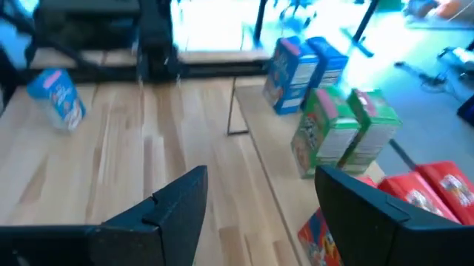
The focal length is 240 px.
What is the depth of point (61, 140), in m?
0.53
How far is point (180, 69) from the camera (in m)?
0.73
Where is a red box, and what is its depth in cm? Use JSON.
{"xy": [443, 176], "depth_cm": 24.1}
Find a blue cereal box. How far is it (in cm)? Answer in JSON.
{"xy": [293, 65], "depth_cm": 38.8}
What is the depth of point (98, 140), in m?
0.55
